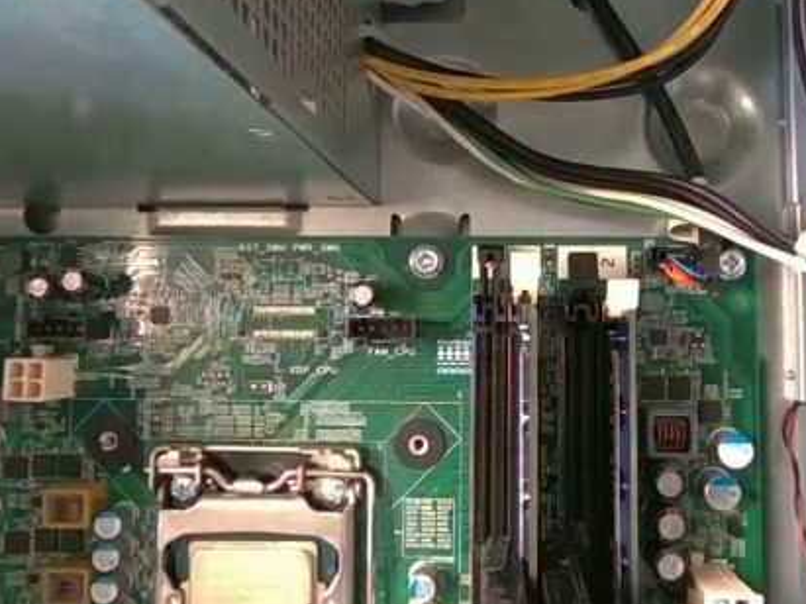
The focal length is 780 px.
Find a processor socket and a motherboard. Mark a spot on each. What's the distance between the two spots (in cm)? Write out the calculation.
Processor socket: pixel (259, 532), depth: about 17.8 cm
Motherboard: pixel (159, 459), depth: about 18.2 cm
Gap across the image: about 2.9 cm
Depth gap = 18.2 - 17.8 = 0.4 cm
Distance = sqrt(gap across the image^2 + depth gap^2) = sqrt(2.9^2 + 0.4^2) = 2.9 cm
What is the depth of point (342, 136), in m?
0.154
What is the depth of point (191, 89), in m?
0.099
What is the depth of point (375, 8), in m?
0.193
